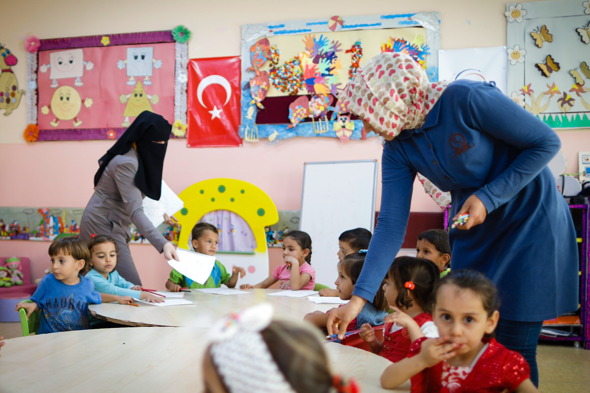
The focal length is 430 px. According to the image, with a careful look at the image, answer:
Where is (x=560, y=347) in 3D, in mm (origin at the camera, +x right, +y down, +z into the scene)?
(1954, 1113, 3141)

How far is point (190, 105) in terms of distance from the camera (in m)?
4.03

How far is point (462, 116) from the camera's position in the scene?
1.07 metres

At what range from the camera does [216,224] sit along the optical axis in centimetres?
381

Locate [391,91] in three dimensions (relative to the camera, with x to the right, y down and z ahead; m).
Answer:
(0.25, -0.27, 1.11)

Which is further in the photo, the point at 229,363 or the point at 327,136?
the point at 327,136

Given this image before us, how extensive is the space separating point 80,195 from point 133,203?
2.13 meters

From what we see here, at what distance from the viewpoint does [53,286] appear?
6.35ft

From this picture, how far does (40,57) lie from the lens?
4328 mm

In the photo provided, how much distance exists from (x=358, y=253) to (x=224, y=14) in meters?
2.89

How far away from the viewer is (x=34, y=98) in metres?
4.32

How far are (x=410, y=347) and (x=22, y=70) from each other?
482 cm

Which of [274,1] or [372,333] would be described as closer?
[372,333]

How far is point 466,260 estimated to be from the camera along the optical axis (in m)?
1.14

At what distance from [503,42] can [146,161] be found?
3019 millimetres

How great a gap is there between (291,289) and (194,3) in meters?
2.95

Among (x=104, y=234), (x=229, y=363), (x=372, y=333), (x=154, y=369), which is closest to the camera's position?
(x=229, y=363)

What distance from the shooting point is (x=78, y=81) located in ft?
14.0

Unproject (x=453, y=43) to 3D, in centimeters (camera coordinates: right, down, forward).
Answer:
(135, -130, 363)

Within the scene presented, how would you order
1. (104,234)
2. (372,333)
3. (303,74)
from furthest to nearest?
(303,74) > (104,234) > (372,333)

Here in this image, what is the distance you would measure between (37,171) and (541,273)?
4.64 meters

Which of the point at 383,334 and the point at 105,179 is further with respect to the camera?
the point at 105,179

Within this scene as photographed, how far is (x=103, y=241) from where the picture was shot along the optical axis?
2275 millimetres
